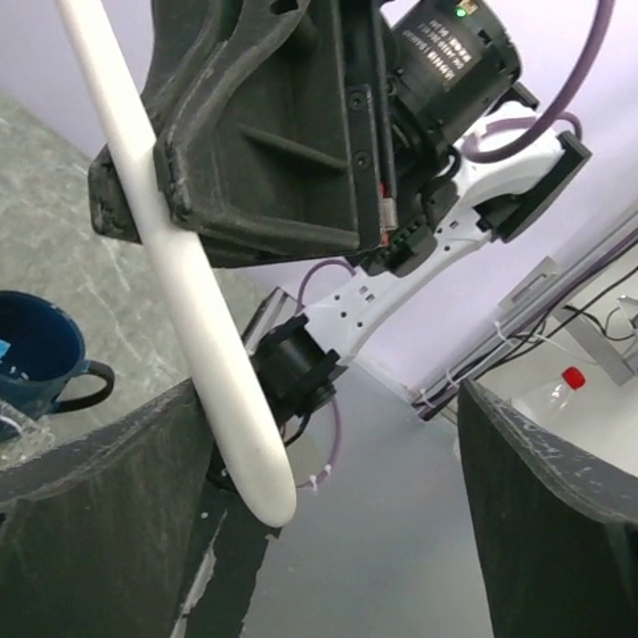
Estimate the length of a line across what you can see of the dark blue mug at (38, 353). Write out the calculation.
Physical size ≈ 10.3 cm
Edges: (18, 292), (58, 413)
Apparent size = √((58 − 18)² + (413 − 292)²) = 127 px
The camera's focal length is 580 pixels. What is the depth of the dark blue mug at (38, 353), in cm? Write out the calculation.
Distance = focal length × physical size / apparent size = 580 × 10.3 / 127 = 47.0 cm
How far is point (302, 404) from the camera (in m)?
0.570
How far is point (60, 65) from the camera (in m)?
0.760
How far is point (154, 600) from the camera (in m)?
0.106
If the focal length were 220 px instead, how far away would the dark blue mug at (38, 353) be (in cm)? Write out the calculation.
Distance = focal length × physical size / apparent size = 220 × 10.3 / 127 = 17.8 cm
